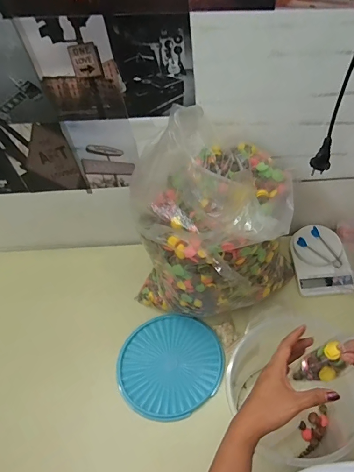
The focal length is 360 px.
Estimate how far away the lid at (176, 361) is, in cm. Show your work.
Opposite edges: (116, 368), (224, 368)
Physical size ≈ 21.8 cm
Size in pixels = 224 - 116 = 108 px
Depth = focal length × physical size / size in pixels = 360 × 21.8 / 108 = 72.7 cm
